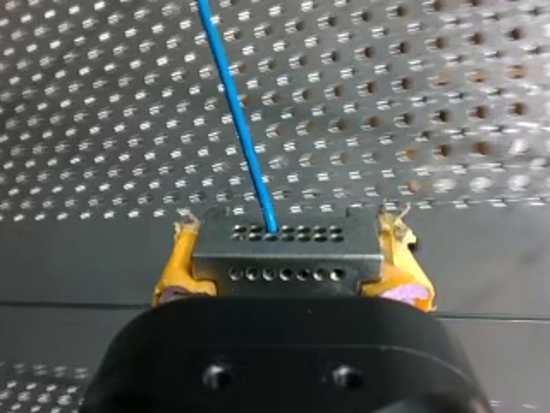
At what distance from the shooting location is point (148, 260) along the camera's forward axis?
14.65 inches

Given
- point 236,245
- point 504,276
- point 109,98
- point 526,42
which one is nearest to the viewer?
point 236,245

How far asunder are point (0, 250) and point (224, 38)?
24.7 centimetres

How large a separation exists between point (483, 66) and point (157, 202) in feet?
0.73

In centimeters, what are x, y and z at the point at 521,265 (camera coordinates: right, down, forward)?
(14.3, 3.4, 29.6)

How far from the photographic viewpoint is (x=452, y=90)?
290mm

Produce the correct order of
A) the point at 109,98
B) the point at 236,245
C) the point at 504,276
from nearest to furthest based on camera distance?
the point at 236,245
the point at 504,276
the point at 109,98

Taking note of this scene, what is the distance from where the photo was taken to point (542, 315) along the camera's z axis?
0.978ft

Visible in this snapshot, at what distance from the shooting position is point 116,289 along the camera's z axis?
1.265 feet

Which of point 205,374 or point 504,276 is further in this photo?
point 504,276

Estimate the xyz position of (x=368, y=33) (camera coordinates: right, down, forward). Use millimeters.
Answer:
(54, -99, 297)

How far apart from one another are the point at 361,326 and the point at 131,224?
313 millimetres

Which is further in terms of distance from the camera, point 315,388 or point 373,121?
point 373,121

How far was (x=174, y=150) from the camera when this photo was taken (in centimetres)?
34.9

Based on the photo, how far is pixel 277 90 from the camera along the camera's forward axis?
1.048 feet

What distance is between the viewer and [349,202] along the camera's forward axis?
320 millimetres

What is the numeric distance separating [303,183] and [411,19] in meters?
0.11

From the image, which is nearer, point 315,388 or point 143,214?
point 315,388

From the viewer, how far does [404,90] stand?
29.8 centimetres

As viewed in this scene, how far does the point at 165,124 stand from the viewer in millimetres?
347

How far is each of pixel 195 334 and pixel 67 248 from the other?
343mm

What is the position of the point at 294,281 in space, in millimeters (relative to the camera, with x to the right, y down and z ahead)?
(5, 17, 120)

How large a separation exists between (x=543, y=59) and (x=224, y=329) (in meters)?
0.26
